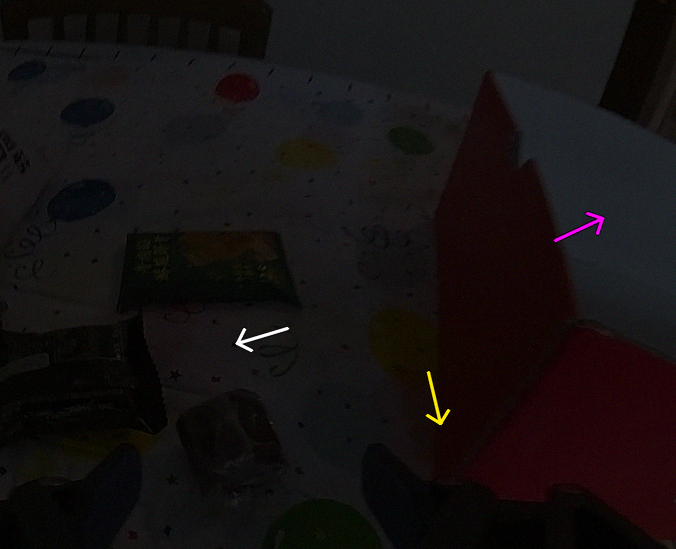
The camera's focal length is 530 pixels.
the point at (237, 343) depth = 23 centimetres.
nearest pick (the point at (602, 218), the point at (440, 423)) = The point at (440, 423).
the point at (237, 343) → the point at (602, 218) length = 25 centimetres.
